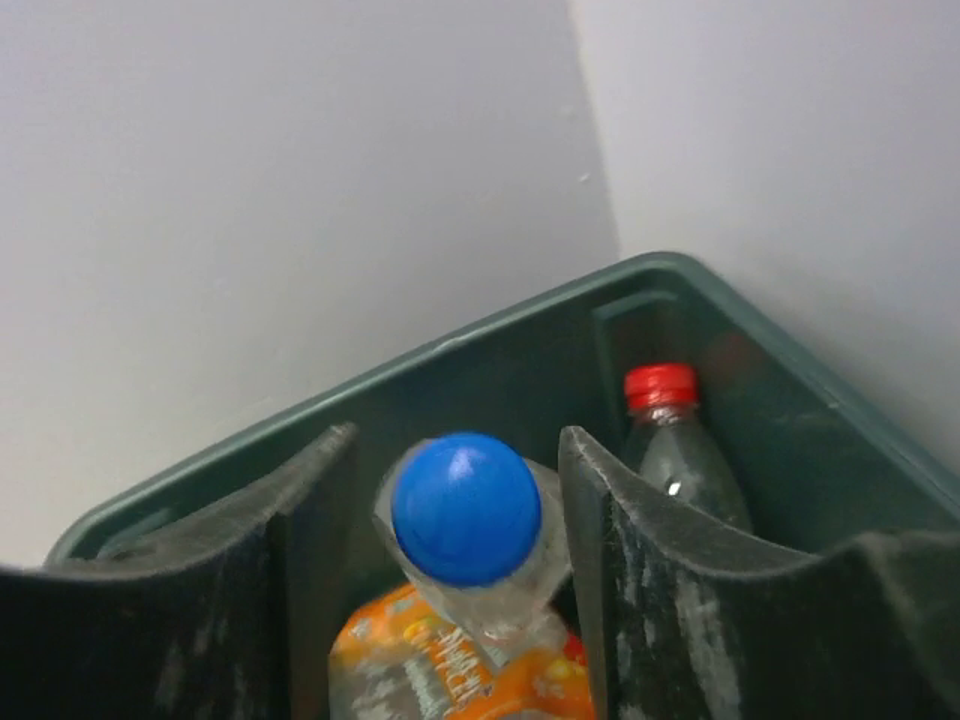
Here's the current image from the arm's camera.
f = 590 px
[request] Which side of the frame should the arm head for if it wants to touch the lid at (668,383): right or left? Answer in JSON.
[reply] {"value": "right"}
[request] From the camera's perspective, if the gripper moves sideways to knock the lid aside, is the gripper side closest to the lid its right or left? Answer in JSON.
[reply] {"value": "right"}
